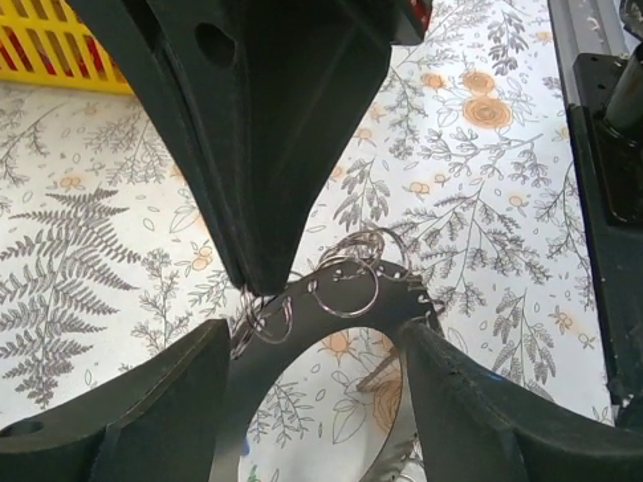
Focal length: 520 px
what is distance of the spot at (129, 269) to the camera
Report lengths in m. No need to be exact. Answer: 0.32 m.
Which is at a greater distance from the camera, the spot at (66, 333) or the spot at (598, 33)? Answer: The spot at (598, 33).
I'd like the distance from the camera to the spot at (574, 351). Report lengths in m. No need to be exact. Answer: 0.29 m.
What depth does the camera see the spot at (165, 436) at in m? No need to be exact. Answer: 0.09 m.
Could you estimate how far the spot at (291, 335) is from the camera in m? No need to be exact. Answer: 0.17 m.
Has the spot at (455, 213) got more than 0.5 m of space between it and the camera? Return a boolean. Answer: False
